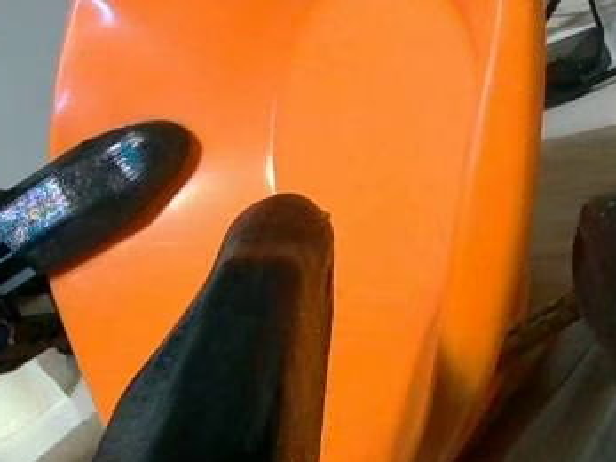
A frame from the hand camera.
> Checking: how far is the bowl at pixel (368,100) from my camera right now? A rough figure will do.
8in or so.
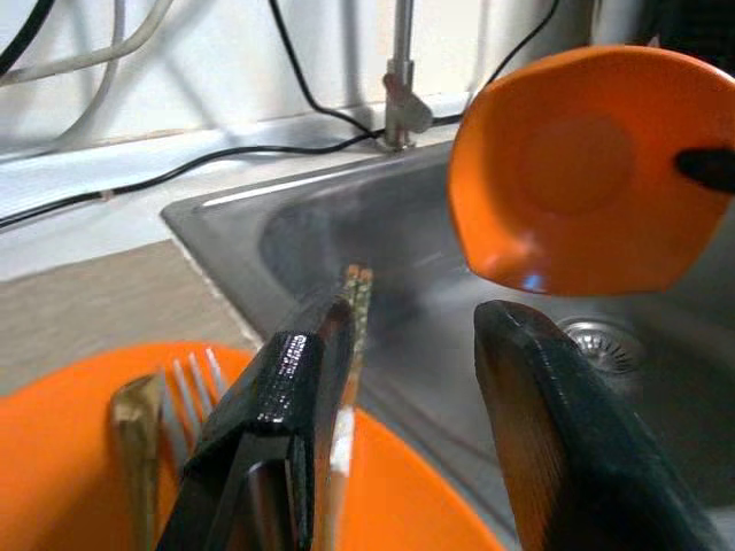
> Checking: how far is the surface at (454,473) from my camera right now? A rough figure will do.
7in or so.
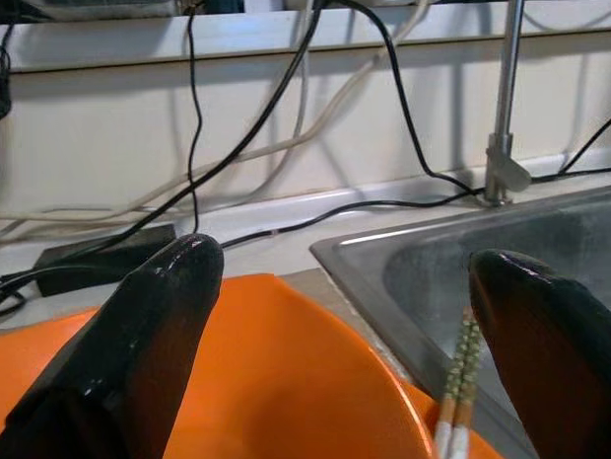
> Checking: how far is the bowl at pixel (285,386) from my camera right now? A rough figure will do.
7in or so.
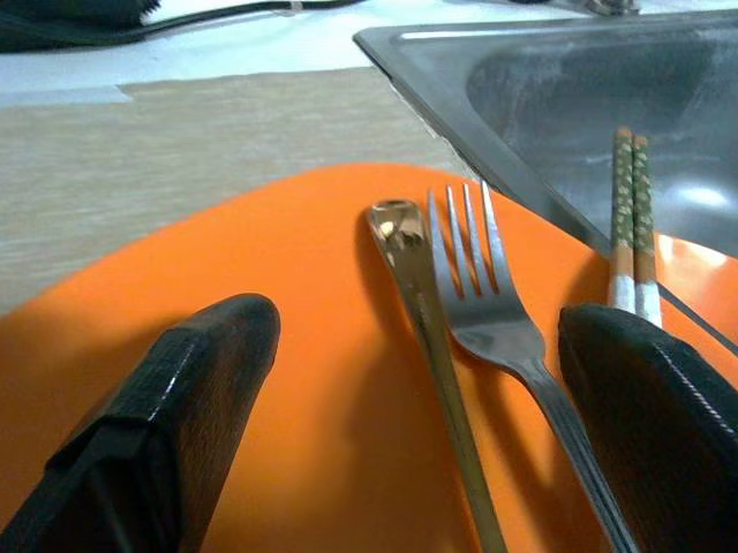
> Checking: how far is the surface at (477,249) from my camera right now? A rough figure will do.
6in or so.
